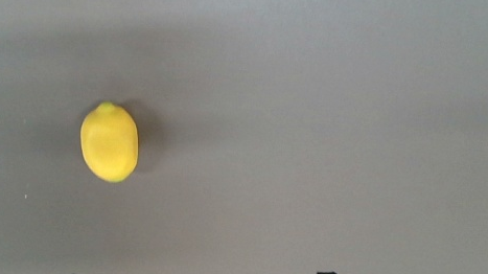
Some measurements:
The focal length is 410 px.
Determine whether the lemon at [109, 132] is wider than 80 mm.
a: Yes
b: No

b

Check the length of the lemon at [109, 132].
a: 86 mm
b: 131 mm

a

